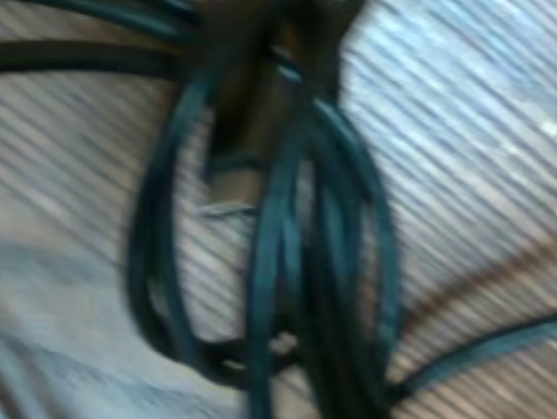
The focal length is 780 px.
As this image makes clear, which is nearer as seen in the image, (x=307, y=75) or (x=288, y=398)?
(x=307, y=75)

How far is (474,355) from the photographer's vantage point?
173 millimetres

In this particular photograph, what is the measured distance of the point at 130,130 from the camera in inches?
6.22

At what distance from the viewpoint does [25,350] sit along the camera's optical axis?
0.164 metres

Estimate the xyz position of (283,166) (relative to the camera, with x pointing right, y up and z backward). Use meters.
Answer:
(0.001, 0.007, -0.129)

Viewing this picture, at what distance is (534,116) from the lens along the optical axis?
0.546 feet

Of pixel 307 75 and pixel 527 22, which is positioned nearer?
pixel 307 75

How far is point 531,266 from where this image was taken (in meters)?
0.172

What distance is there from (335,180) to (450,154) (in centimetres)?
2.9

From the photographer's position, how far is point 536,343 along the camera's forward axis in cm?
17.6

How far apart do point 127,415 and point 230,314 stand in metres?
0.031

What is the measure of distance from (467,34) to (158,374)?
0.097m

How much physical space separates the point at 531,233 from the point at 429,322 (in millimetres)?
30

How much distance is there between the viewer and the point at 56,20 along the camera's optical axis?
153 millimetres

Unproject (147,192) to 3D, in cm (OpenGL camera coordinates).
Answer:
(-2.4, 0.3, -14.4)

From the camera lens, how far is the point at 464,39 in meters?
0.162

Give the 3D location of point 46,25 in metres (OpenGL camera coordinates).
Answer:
(-0.046, 0.036, -0.153)

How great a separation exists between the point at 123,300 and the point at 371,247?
0.175ft

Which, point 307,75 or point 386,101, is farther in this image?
point 386,101

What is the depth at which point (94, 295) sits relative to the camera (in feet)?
0.535

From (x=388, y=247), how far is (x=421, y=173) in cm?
1.8
